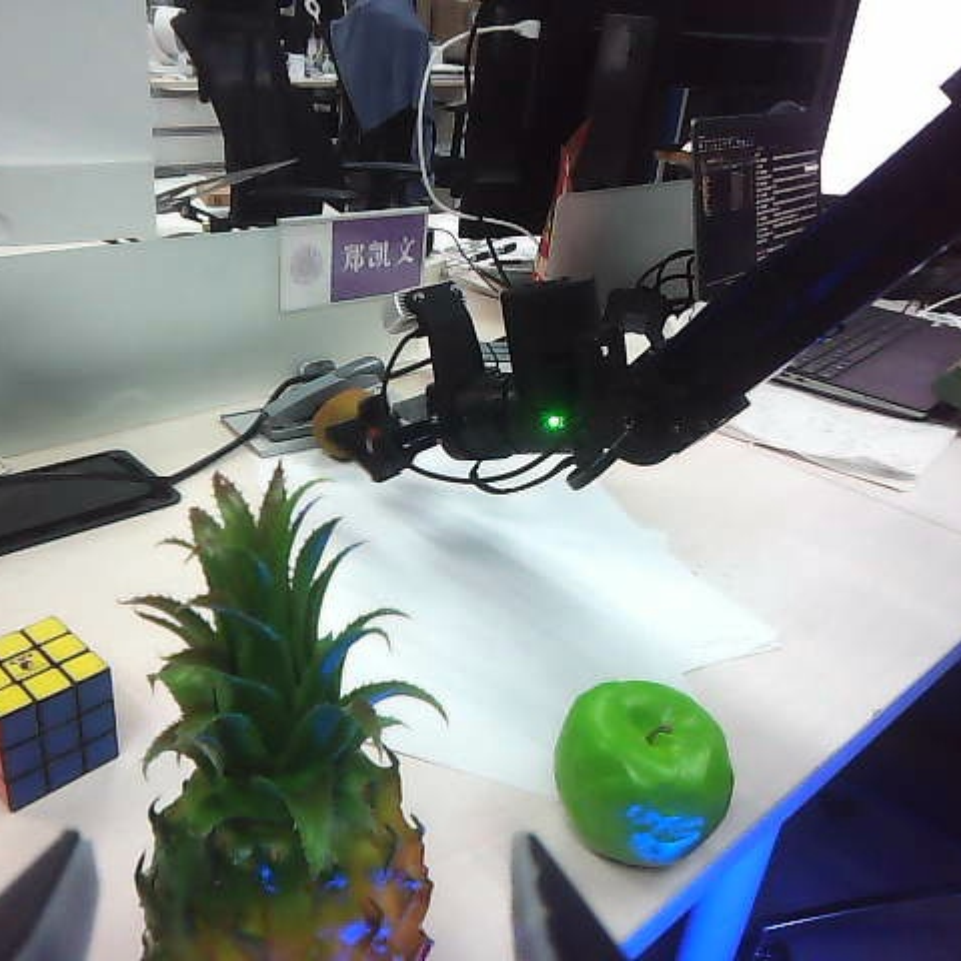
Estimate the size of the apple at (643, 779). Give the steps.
Physical size ≈ 8.2 cm
Edge pixels: (643, 681), (643, 865)
Size in the image = 865 − 681 = 184 px
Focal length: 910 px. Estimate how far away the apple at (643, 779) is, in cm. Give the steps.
Depth = focal length × physical size / size in the image = 910 × 8.2 / 184 = 40.6 cm
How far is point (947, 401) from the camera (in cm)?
92.2
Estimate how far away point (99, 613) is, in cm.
57.8
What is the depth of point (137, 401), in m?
0.824
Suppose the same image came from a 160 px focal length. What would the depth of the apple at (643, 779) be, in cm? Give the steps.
Depth = focal length × physical size / size in the image = 160 × 8.2 / 184 = 7.1 cm
